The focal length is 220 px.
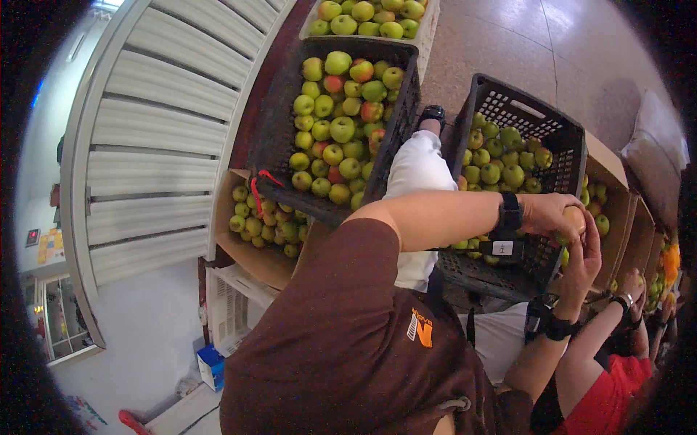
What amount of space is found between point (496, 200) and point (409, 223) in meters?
0.121

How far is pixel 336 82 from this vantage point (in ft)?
1.810

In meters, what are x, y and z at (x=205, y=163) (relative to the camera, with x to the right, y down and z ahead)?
(-0.561, -0.215, 0.674)

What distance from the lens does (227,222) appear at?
0.772m

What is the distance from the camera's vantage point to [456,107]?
0.668 metres

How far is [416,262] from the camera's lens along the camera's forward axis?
14.37 inches

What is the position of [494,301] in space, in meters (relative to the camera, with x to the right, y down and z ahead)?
(0.331, 0.193, 0.434)

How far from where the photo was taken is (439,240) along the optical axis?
264 millimetres

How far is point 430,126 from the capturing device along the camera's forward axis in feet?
2.105

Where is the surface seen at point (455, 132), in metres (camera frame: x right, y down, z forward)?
(0.340, -0.307, 0.669)

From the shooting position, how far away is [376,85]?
1.675ft

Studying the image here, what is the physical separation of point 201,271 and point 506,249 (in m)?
1.073

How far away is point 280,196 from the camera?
29.38 inches

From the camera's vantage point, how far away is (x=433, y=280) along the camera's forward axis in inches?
16.33
